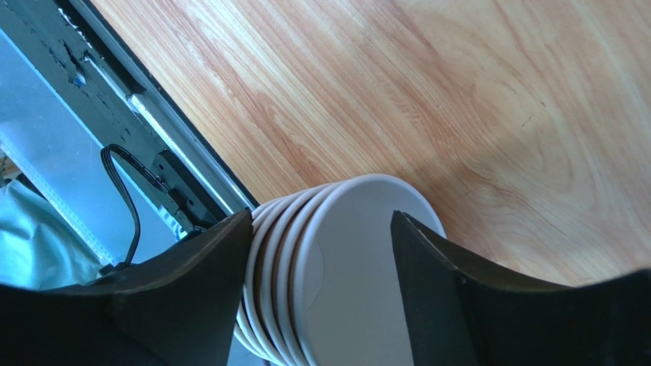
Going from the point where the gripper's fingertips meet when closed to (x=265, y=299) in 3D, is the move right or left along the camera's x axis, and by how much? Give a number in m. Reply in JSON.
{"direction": "left", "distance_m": 0.020}

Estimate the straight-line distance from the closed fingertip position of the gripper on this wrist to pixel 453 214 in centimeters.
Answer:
6.6

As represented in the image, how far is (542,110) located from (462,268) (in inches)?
2.88

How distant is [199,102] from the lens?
8.94 inches

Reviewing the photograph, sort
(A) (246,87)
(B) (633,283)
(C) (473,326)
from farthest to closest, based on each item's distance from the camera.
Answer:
(A) (246,87) > (C) (473,326) > (B) (633,283)

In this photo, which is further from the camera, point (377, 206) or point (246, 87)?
point (246, 87)

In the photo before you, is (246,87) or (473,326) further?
(246,87)

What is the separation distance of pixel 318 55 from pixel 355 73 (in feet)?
0.07

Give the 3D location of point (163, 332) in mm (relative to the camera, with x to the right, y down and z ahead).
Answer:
(-34, 32, 69)

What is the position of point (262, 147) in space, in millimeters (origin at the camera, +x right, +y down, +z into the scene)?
(-38, -23, 214)

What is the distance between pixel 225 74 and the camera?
19.9cm

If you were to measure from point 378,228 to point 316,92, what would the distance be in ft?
0.25

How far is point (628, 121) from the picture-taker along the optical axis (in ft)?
0.34

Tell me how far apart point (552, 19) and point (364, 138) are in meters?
0.09

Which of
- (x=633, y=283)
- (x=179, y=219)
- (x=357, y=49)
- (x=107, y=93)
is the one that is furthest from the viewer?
(x=179, y=219)

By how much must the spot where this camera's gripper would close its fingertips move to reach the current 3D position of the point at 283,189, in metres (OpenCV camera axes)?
(-0.026, -0.012, 0.075)

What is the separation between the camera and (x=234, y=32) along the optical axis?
0.18 meters

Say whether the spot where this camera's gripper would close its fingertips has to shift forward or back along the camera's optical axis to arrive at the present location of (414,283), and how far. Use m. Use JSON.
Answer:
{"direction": "back", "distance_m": 0.038}

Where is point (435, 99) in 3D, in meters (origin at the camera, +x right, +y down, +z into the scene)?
(0.047, -0.034, 0.136)

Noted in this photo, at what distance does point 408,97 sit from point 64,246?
0.98 metres

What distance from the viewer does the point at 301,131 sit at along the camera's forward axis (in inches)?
7.39

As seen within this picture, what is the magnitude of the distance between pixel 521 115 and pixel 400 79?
1.92 inches

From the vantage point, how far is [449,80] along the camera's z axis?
129mm

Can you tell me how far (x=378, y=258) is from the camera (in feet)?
0.58

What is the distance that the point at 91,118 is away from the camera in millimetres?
331

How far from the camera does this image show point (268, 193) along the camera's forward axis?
0.24 meters

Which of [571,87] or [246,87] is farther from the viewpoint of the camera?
[246,87]
